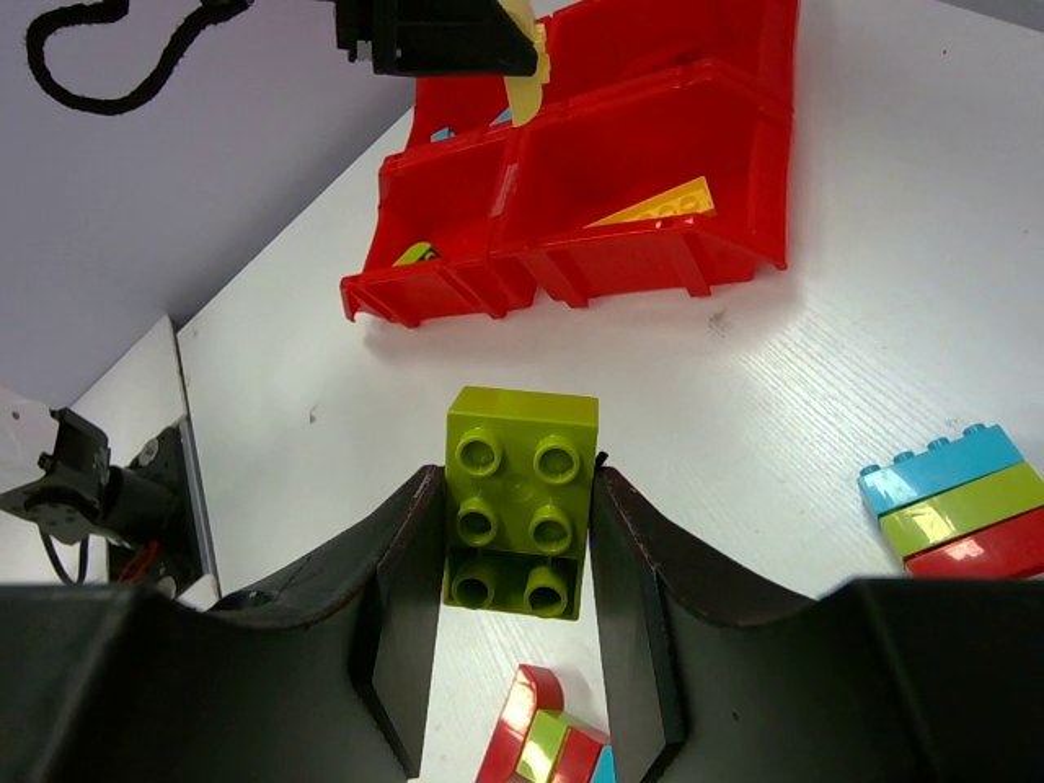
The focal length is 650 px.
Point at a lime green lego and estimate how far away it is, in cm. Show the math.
Location: (1008, 493)
Endpoints: (956, 488), (972, 530)
Size in pixels = sqrt((972 - 956)**2 + (530 - 488)**2) = 45 px
Real size ~ 1.9 cm
Distance from the camera = focal length * real size / size in pixels = 650 * 1.9 / 45 = 27.4 cm
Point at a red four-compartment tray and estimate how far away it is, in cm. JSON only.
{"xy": [669, 93], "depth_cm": 40.9}
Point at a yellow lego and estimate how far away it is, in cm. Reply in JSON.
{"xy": [687, 199], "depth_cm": 44.5}
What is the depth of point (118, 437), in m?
0.72
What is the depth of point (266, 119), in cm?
70.1
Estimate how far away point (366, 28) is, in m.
0.30
